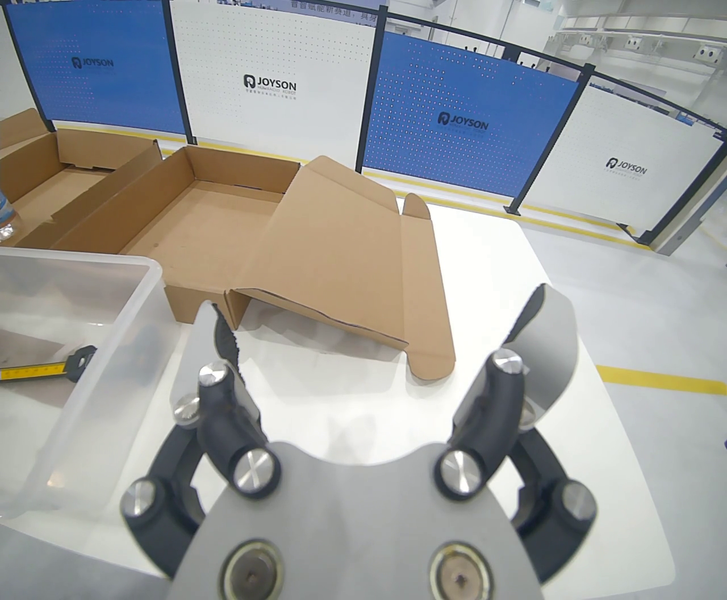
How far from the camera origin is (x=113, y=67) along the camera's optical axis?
6.434 ft

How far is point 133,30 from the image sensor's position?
1777 mm

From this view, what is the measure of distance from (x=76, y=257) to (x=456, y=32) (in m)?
2.501

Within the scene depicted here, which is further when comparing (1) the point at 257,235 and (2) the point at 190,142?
(2) the point at 190,142

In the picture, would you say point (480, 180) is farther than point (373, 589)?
Yes

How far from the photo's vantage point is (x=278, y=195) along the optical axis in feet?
1.696

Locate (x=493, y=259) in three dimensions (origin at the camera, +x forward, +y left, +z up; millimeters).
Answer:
(486, -238, 54)

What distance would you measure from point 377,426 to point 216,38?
269.8 centimetres

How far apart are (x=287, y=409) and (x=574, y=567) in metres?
0.291

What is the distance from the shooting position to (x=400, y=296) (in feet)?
1.216

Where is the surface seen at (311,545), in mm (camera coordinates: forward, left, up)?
(47, 9, -46)

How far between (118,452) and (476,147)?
8.618 ft

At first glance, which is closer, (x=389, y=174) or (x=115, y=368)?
(x=115, y=368)

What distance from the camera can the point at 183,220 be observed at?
0.428 meters

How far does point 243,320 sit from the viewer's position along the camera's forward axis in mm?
324

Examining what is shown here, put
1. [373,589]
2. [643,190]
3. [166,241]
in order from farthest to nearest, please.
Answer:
[643,190] > [166,241] > [373,589]

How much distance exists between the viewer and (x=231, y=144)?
2369 millimetres

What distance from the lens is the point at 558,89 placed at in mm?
1811

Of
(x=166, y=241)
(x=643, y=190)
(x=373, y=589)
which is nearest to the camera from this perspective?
(x=373, y=589)

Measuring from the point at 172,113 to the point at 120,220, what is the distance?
264.0cm

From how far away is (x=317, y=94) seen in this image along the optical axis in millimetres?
2033

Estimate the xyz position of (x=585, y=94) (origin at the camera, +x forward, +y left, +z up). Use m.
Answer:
(1.797, -1.610, 1.402)

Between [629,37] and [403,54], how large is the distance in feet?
7.556
